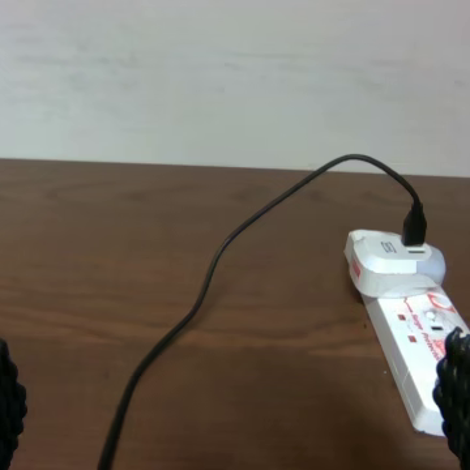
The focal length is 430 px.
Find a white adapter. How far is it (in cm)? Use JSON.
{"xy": [397, 272], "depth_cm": 32.6}
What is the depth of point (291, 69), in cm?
55.5
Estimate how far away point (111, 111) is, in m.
0.589
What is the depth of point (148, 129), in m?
0.601
